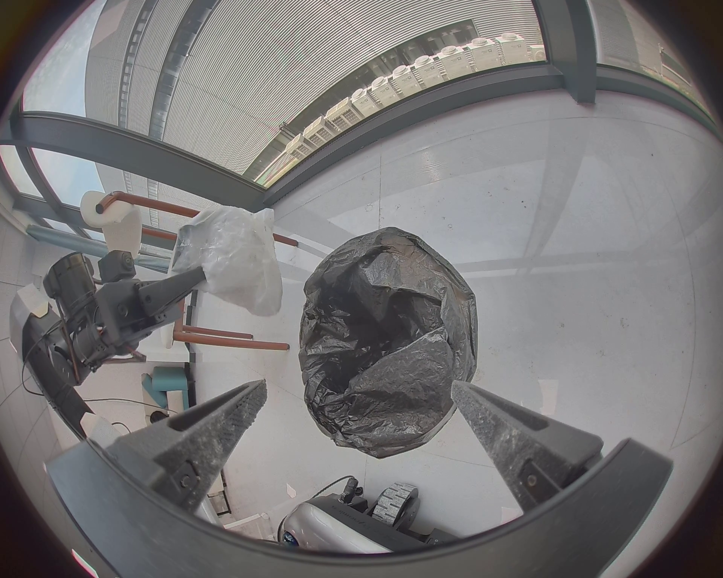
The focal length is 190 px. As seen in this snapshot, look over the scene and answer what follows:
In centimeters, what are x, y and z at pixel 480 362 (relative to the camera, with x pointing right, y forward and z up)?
(23.4, 33.3, -14.3)

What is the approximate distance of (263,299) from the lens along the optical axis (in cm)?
16.8

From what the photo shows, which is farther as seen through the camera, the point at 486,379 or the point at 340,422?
the point at 486,379

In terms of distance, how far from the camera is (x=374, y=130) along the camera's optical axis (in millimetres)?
553

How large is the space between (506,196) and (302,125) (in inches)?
29.88

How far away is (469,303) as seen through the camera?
181 millimetres

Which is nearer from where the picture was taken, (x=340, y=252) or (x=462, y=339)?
(x=462, y=339)

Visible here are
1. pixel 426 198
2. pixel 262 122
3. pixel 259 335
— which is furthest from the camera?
pixel 259 335

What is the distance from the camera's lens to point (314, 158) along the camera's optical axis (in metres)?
0.73

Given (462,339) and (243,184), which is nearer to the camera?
(462,339)

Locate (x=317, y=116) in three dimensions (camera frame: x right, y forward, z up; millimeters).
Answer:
(-164, 575, 650)

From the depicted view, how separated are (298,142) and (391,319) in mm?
870

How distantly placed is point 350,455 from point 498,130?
985mm

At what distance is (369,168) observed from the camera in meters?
0.60

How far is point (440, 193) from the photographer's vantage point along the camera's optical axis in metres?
0.43

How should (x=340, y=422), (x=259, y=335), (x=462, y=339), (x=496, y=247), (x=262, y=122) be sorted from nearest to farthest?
(x=462, y=339), (x=340, y=422), (x=496, y=247), (x=262, y=122), (x=259, y=335)

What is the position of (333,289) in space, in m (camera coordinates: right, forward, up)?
(-0.035, 0.245, 0.000)

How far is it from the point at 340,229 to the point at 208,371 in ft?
6.37

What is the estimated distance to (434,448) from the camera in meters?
0.34

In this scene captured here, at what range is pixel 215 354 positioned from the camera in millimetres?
1387

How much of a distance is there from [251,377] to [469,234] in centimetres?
112.5

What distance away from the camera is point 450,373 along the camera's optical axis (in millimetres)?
153

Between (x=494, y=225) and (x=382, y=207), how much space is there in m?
0.31
